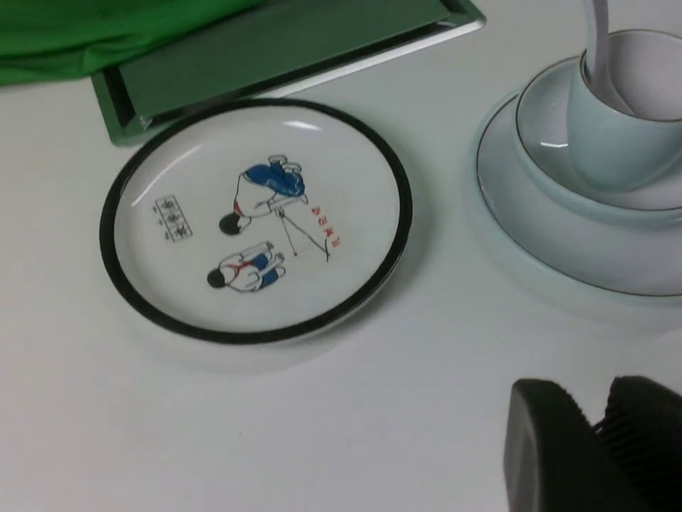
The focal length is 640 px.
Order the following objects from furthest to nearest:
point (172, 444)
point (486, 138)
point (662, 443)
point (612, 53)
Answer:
1. point (486, 138)
2. point (612, 53)
3. point (172, 444)
4. point (662, 443)

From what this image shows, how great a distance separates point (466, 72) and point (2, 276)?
0.351 meters

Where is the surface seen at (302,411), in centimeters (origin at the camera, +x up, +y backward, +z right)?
(-8.3, -34.2, -2.0)

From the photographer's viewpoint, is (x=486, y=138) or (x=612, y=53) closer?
(x=612, y=53)

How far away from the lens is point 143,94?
1.589 feet

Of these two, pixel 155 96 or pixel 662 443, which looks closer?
pixel 662 443

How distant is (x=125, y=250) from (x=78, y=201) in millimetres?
75

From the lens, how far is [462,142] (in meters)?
0.445

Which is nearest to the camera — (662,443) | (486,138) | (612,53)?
(662,443)

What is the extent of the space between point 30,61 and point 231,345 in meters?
0.314

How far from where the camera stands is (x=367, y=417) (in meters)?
0.339

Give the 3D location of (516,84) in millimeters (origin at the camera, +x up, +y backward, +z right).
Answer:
(126, -475, 129)

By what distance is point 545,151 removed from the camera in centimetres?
39.8

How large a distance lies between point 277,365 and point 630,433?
0.271 m

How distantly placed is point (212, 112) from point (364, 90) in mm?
114

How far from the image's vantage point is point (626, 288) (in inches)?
14.40

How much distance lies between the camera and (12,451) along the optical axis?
33.8 centimetres

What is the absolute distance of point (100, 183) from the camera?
442mm

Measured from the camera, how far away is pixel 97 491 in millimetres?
324

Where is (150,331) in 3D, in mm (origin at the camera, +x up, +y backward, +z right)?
(-44, -374, -112)

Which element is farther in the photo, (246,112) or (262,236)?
(246,112)

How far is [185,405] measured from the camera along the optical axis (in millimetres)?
348

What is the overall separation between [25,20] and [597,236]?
0.432 m
